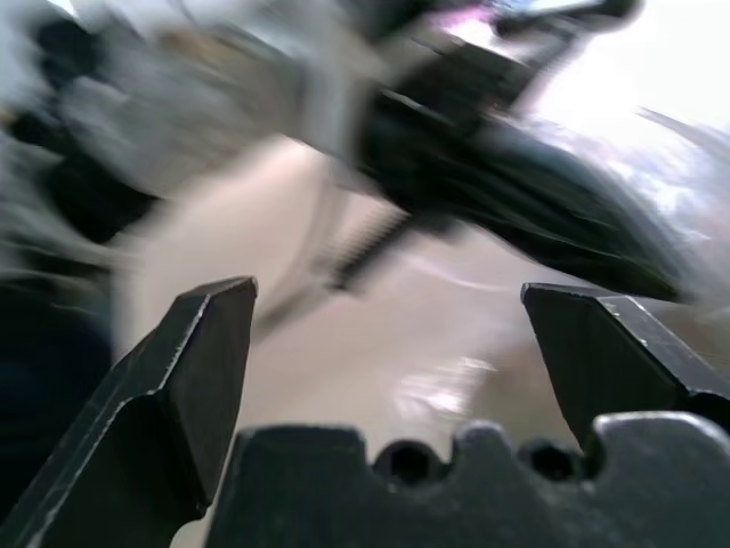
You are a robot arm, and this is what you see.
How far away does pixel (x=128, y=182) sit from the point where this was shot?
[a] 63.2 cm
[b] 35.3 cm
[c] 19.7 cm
[c] 19.7 cm
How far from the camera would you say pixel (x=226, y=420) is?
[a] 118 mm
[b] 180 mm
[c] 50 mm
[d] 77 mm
[d] 77 mm
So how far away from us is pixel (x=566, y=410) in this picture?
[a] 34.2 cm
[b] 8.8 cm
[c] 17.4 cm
[b] 8.8 cm
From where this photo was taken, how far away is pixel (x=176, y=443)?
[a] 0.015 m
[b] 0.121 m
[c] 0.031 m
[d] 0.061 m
[d] 0.061 m
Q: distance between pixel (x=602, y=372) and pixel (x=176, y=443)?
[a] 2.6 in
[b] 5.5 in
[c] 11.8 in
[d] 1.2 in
[a] 2.6 in
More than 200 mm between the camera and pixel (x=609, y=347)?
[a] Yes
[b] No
[b] No
